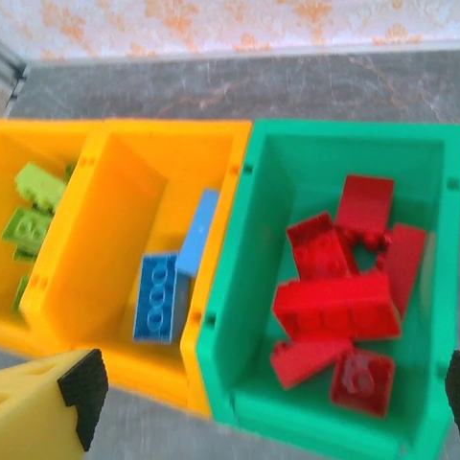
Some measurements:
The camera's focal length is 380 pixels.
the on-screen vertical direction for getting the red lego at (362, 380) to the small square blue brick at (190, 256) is up
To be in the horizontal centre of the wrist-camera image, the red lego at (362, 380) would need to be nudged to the left.
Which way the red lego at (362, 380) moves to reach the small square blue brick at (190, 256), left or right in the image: left.
